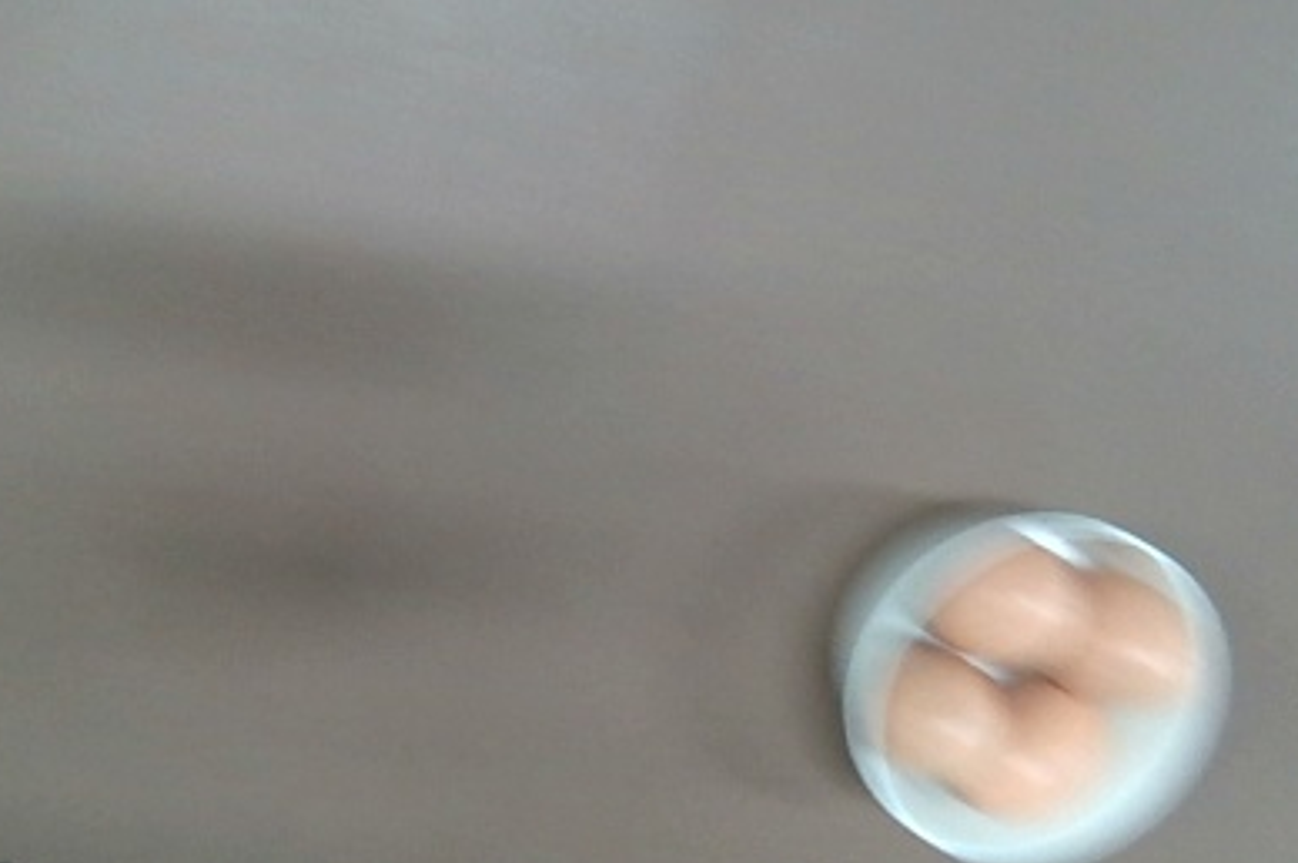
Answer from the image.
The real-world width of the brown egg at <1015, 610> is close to 41 mm.
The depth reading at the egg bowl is 430 mm.
